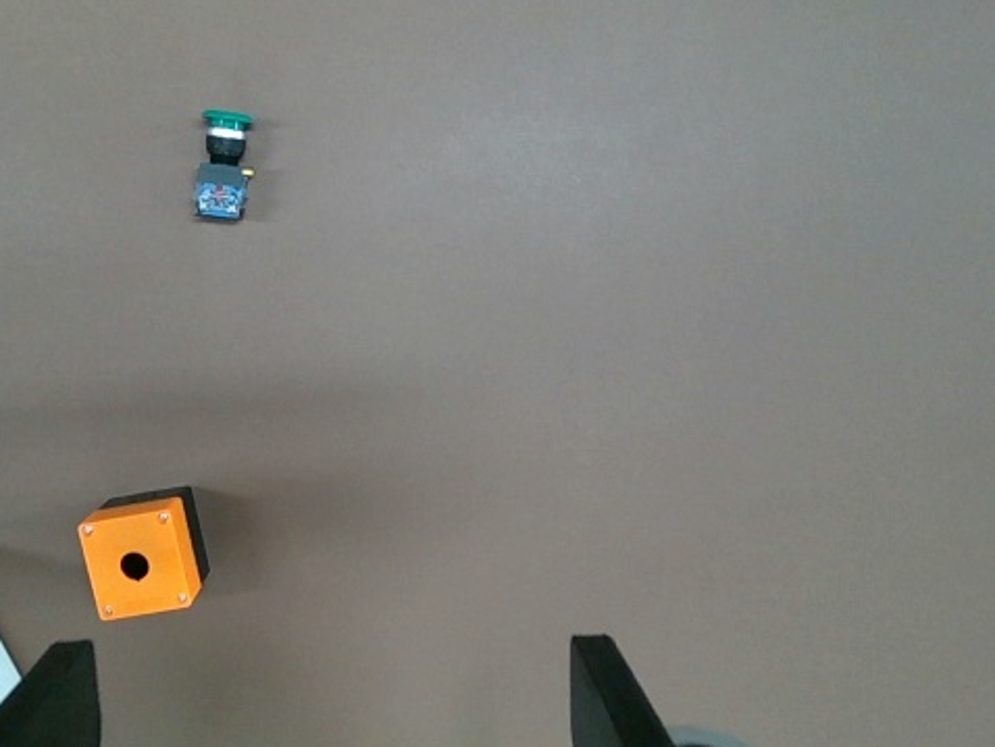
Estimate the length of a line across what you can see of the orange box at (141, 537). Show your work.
Physical size ≈ 8.9 cm
Endpoints: (133, 496), (155, 610)
Size in the image = √((155 − 133)² + (610 − 496)²) = 116 px
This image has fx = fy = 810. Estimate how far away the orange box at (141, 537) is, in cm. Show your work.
Distance from the camera = focal length × physical size / size in the image = 810 × 8.9 / 116 = 62.1 cm
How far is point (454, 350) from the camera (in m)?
0.639
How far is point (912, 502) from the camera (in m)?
0.650
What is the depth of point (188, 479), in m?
0.657
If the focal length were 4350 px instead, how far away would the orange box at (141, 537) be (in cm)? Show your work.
Distance from the camera = focal length × physical size / size in the image = 4350 × 8.9 / 116 = 333.8 cm
